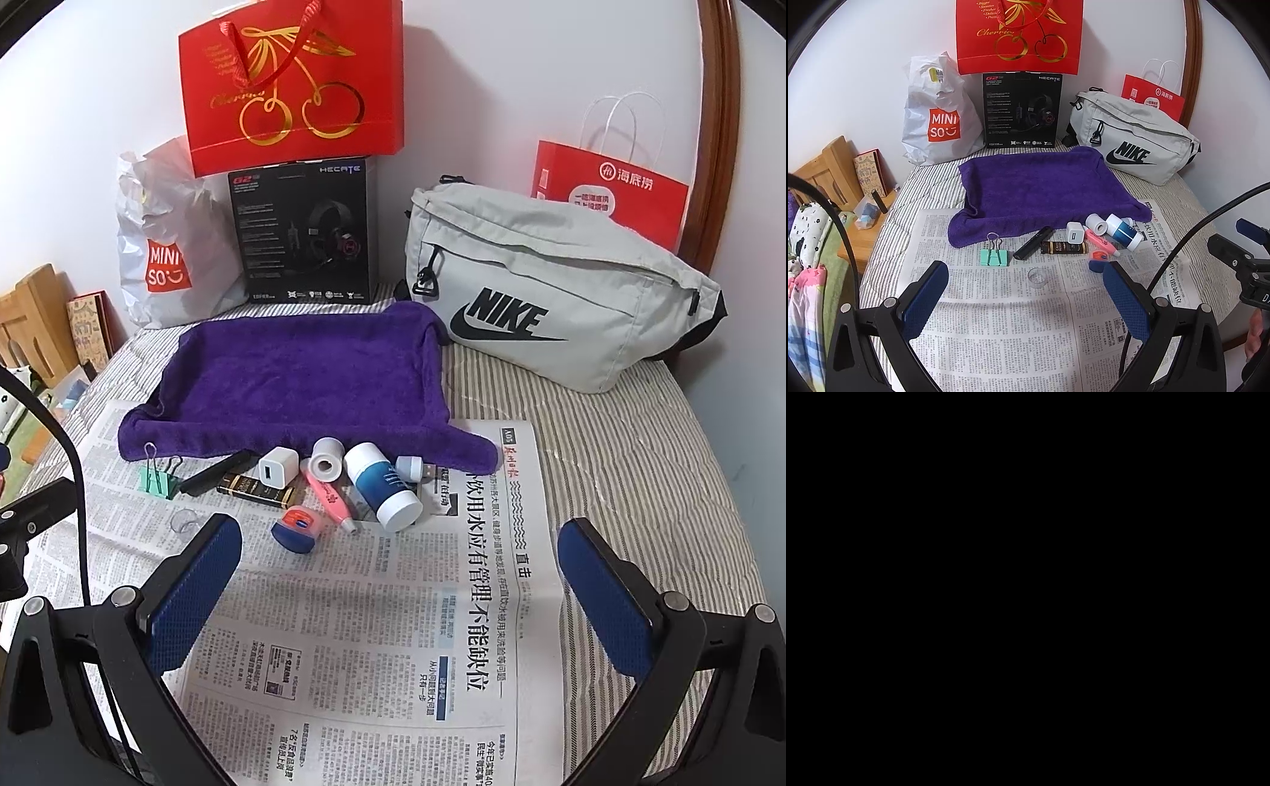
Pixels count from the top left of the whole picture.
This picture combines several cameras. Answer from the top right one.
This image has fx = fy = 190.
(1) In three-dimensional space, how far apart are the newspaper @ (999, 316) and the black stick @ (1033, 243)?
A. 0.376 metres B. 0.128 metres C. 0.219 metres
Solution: B.
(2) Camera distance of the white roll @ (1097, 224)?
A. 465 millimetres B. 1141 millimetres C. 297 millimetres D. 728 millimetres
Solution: C.
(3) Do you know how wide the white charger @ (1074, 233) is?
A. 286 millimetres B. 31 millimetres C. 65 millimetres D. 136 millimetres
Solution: B.
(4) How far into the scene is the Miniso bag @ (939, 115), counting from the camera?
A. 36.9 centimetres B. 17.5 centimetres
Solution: A.
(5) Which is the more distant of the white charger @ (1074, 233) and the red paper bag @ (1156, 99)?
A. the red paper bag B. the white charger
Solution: A.
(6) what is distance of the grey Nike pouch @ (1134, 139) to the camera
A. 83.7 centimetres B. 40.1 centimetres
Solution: B.
